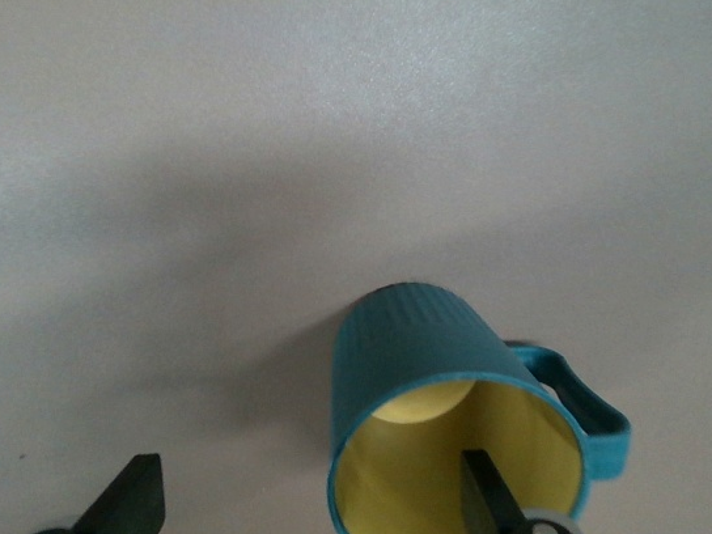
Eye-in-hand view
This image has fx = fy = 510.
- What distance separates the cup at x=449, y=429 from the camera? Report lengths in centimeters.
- about 23.9 cm
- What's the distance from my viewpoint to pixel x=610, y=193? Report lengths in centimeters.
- about 22.7 cm
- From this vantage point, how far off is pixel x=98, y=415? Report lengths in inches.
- about 9.6 in
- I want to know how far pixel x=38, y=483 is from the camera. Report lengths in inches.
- about 10.0 in
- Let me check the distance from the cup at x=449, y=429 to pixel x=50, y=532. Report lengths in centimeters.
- about 17.4 cm
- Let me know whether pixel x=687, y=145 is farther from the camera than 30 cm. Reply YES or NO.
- NO
